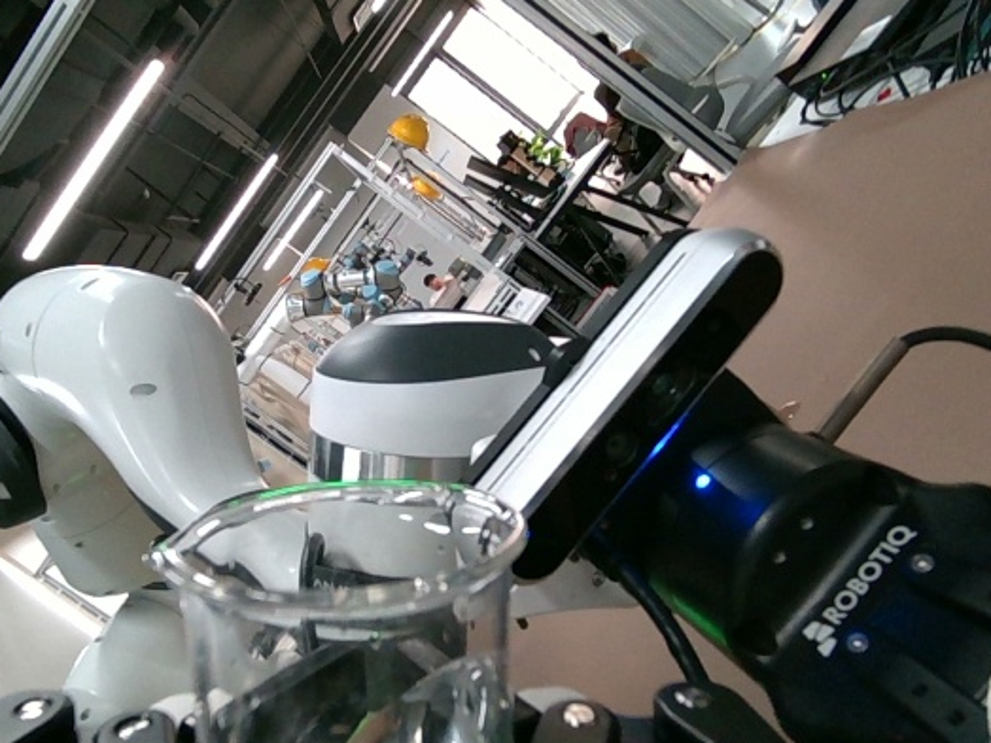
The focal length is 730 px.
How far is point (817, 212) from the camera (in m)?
0.897
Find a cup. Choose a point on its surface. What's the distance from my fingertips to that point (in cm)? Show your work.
Where the fingertips would meet: pixel (385, 647), depth: about 16.4 cm
Cup: pixel (347, 604), depth: about 9.9 cm
Ahead = object depth - fingertip depth = 9.9 - 16.4 = -6.5 cm
Right of the fingertips: about -0.1 cm
Down from the fingertips: about -3.0 cm
Straight-line distance = sqrt(ahead^2 + right^2 + down^2) = sqrt((-6.5)^2 + (-0.1)^2 + (-3.0)^2) = 7.2 cm
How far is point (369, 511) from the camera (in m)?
0.148
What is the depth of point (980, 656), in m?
0.162
